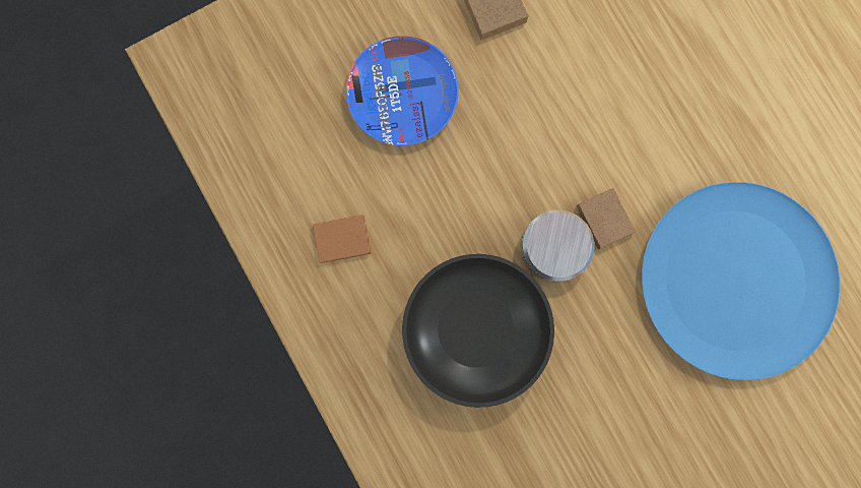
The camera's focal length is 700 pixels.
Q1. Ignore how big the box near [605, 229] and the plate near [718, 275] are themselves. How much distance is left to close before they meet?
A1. 0.018 metres.

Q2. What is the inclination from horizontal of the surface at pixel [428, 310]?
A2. 30°.

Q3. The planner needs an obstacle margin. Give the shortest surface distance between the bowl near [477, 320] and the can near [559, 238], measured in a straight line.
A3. 0.011 metres.

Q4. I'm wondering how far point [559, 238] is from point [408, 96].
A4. 0.259 metres.

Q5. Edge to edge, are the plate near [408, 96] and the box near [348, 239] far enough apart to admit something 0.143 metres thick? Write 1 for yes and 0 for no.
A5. 0

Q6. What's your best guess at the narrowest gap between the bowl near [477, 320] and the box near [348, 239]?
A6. 0.076 metres.

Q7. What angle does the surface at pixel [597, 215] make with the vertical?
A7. 90°.

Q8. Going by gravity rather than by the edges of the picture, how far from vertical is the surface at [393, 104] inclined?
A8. 90°.

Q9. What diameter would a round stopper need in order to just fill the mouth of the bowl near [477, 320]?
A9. 0.166 metres.

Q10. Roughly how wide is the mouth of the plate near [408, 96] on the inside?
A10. 0.135 metres.

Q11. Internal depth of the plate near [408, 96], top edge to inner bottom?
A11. 0.013 metres.

